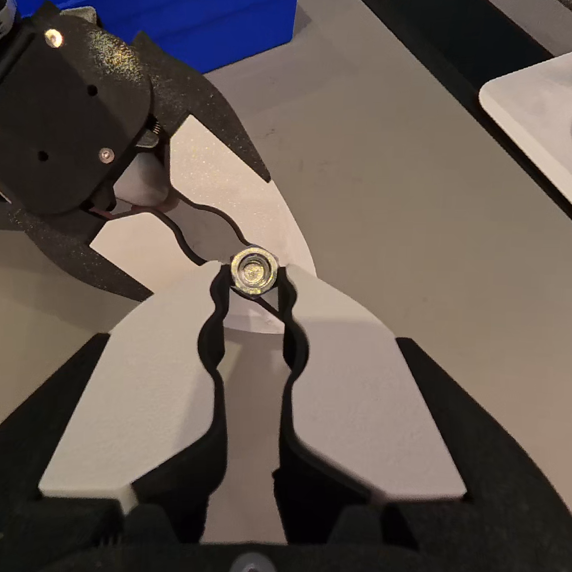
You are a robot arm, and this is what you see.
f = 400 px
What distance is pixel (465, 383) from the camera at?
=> Approx. 0.279m
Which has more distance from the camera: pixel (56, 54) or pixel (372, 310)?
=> Pixel (372, 310)
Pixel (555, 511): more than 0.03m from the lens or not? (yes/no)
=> Yes
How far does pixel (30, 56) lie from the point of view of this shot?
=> Approx. 0.140m
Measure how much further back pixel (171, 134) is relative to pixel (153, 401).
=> Approx. 0.083m
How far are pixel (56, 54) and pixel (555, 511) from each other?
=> Approx. 0.187m
